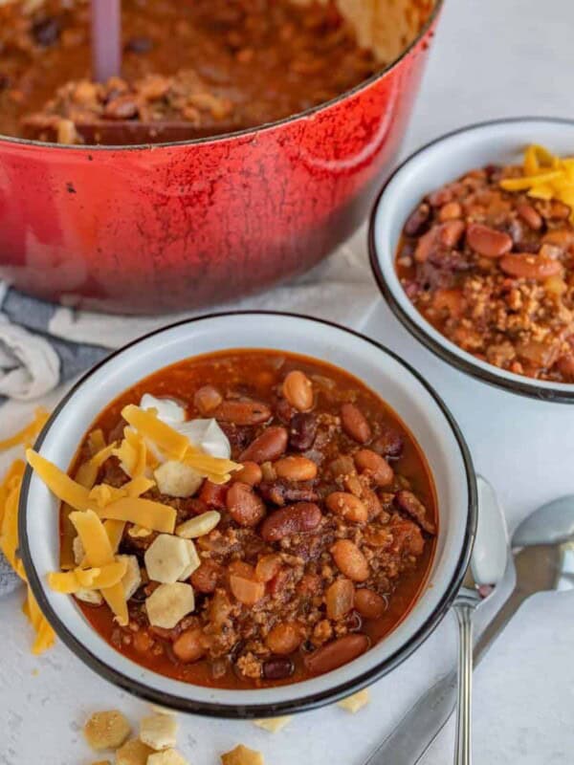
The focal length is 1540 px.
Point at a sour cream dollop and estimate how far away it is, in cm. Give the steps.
Position in the image: (190, 427)
Edges: (142, 396), (231, 452)
Apparent span = sqrt((231 - 142)**2 + (452 - 396)**2) = 105 px
Physical span ~ 3.6 cm
Distance from the camera = focal length * physical span / apparent span = 1540 * 3.6 / 105 = 52.8 cm
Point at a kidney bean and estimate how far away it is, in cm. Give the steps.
Position in the image: (291, 521)
Edges: (260, 533), (320, 510)
Apparent span = sqrt((320 - 260)**2 + (533 - 510)**2) = 64 px
Physical span ~ 2.1 cm
Distance from the camera = focal length * physical span / apparent span = 1540 * 2.1 / 64 = 50.5 cm
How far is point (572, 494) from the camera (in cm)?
56.4
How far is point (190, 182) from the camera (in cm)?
54.0
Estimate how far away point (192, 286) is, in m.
0.594
